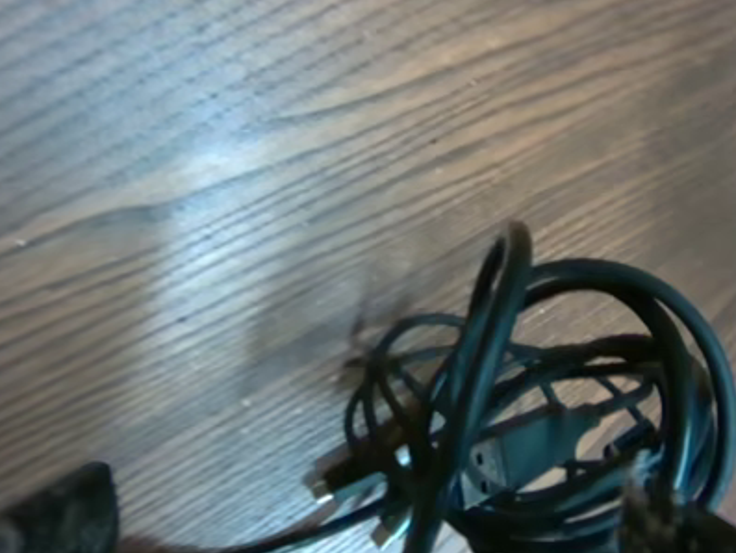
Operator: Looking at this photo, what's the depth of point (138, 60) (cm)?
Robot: About 19.4 cm
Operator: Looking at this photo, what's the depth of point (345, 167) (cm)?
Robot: About 22.2 cm
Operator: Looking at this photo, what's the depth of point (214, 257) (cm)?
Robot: About 20.7 cm
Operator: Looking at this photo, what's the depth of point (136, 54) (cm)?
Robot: About 19.4 cm
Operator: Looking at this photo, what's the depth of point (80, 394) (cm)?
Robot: About 19.4 cm
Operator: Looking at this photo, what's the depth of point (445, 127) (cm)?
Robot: About 23.7 cm
